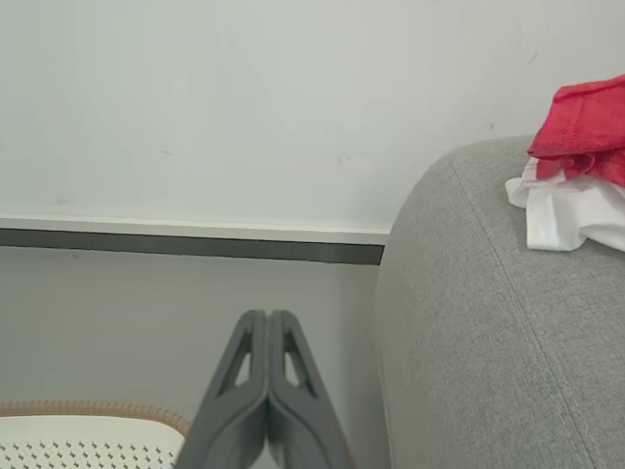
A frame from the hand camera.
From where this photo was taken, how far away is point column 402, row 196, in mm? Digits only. 766
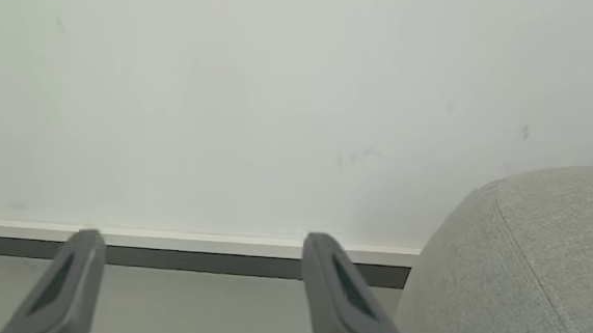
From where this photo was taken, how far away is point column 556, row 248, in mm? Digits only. 320
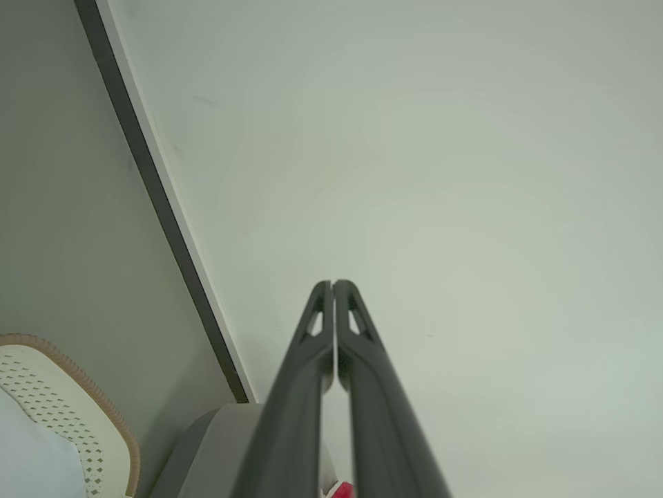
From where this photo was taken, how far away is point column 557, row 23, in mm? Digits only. 550
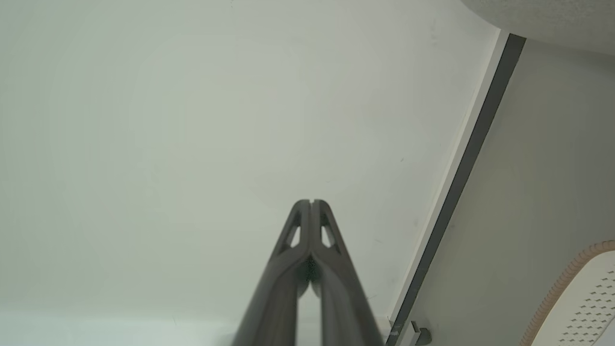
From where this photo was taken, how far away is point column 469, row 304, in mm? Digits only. 721
